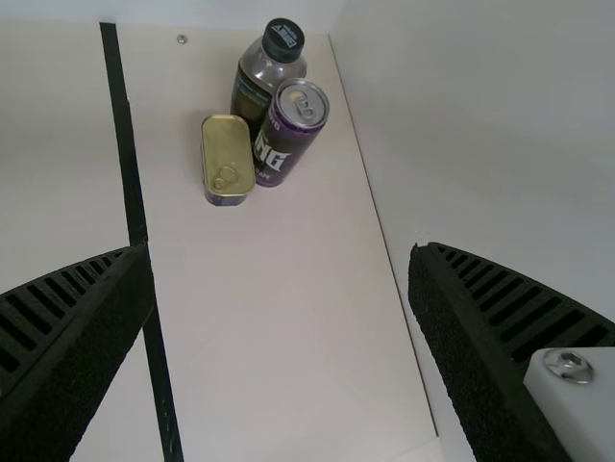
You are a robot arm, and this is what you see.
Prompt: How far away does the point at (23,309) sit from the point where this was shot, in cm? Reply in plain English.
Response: In this image, the depth of the point at (23,309) is roughly 8.0 centimetres.

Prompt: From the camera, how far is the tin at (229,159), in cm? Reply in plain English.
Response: The tin at (229,159) lies at roughly 43.4 centimetres from the camera.

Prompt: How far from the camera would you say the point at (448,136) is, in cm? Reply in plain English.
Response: From the lens, the point at (448,136) is about 40.6 centimetres away.

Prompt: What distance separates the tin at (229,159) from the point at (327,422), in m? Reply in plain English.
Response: Measured in 3D, the distance from the tin at (229,159) to the point at (327,422) is 0.324 metres.

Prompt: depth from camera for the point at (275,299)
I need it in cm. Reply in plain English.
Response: The camera sees the point at (275,299) at a depth of 45.5 centimetres.

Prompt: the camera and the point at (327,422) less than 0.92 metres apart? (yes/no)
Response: Yes

